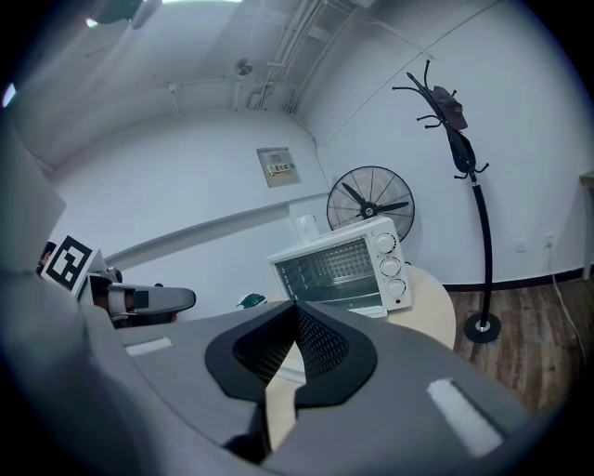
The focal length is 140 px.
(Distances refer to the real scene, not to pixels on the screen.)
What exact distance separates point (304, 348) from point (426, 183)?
148.8cm

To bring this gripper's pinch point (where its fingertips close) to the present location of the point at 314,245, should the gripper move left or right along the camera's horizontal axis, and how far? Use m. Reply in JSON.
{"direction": "right", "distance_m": 0.052}

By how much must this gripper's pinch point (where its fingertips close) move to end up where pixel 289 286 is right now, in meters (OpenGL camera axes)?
(-0.029, -0.151, -0.409)

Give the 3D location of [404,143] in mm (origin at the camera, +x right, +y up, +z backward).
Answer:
(959, 814, -970)

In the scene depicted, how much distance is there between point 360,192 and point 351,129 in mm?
872

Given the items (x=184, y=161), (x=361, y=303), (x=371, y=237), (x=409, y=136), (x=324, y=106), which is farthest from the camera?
(x=324, y=106)

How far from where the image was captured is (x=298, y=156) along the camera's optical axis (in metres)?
1.74

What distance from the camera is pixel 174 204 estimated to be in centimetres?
104.8

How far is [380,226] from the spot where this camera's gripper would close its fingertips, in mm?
297

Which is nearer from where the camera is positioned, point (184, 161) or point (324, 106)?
point (184, 161)

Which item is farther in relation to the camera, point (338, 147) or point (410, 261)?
point (338, 147)

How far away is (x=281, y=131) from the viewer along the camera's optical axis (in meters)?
1.72

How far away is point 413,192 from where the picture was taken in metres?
1.06

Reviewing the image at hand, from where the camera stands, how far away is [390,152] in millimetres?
1109

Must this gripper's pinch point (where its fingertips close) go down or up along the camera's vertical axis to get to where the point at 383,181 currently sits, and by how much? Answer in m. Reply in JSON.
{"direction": "up", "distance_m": 0.479}

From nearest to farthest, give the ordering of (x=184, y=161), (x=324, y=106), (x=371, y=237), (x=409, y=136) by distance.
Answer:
(x=371, y=237)
(x=409, y=136)
(x=184, y=161)
(x=324, y=106)

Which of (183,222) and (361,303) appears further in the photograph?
(183,222)

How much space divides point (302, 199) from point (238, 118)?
4.591ft

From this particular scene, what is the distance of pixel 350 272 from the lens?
1.996 feet

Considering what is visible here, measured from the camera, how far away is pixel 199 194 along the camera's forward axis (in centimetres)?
116.7

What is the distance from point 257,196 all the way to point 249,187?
0.443ft

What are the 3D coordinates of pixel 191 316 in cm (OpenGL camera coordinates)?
(-103.9, -80.9, -105.6)

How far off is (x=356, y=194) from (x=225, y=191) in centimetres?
124.5

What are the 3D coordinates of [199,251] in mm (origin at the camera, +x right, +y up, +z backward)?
(-974, -178, -1207)

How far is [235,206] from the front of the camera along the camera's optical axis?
130.2cm

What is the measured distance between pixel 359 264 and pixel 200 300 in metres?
1.43

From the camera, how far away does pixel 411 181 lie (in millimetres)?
1042
